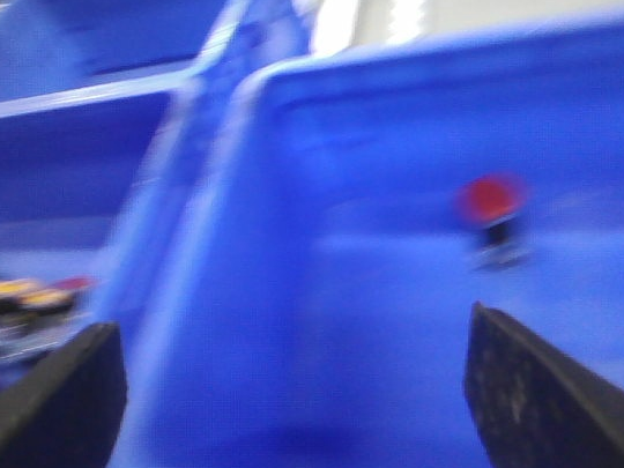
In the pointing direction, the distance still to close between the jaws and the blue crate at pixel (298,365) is 27.5 cm.
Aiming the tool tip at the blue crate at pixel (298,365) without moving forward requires 0.7 cm to the right and 20.6 cm down.
